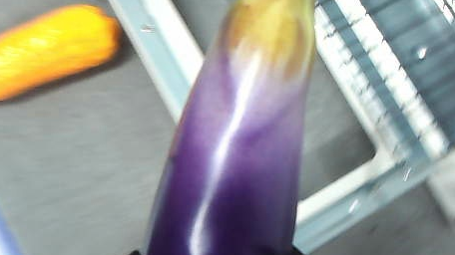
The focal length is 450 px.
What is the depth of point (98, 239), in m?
0.348
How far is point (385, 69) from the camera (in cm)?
35.7
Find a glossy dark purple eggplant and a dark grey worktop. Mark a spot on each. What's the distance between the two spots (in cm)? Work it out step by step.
Glossy dark purple eggplant: pixel (232, 207), depth ≈ 9.0 cm
Dark grey worktop: pixel (74, 158), depth ≈ 35.7 cm
Gap across the image ≈ 11.3 cm
Depth gap = 35.7 − 9.0 = 26.7 cm
Straight-line distance = √(gap across the image² + depth gap²) = √(11.3² + 26.7²) = 29.0 cm
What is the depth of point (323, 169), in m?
0.384
